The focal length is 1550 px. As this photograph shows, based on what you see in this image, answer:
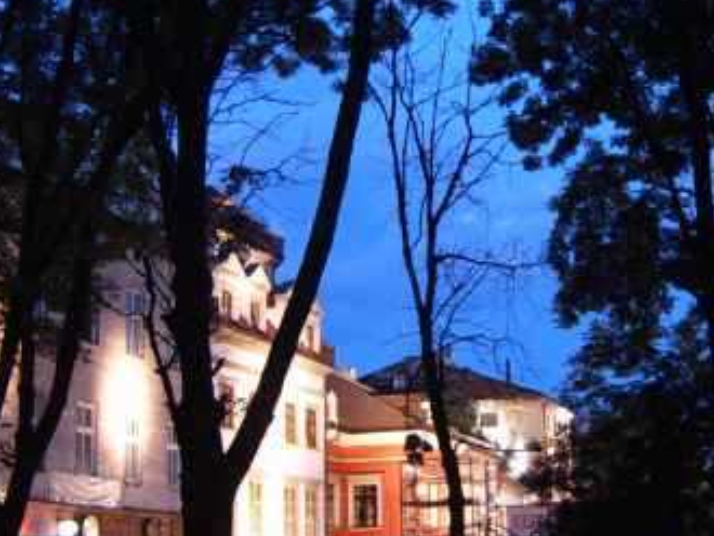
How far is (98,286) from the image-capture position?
25.3m

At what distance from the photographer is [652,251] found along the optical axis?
21.5 metres

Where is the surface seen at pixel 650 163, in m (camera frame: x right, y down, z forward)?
(3.96, -1.42, 20.82)

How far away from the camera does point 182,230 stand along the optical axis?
14.6 meters

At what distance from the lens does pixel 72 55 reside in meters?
18.0

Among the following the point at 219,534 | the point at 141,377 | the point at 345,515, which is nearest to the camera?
the point at 219,534

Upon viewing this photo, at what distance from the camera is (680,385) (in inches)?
999

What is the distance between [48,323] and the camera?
22669 mm

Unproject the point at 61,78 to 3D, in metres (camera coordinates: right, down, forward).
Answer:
(-3.39, -2.17, 18.08)

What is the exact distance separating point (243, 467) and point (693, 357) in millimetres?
13228

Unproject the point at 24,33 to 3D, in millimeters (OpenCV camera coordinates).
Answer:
(-4022, -2845, 19133)

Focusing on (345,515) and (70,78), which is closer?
(70,78)

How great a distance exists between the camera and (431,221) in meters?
27.9

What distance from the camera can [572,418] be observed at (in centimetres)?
2873

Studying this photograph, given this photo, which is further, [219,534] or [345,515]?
[345,515]

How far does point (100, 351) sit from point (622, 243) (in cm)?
2890

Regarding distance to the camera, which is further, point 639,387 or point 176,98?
point 639,387

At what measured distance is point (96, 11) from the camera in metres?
19.3

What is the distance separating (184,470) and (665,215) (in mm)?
9180

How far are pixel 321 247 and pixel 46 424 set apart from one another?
23.3 ft

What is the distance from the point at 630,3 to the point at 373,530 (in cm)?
5197

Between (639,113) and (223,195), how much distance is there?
5.30 meters

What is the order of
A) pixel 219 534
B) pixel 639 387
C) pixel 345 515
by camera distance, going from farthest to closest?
pixel 345 515, pixel 639 387, pixel 219 534
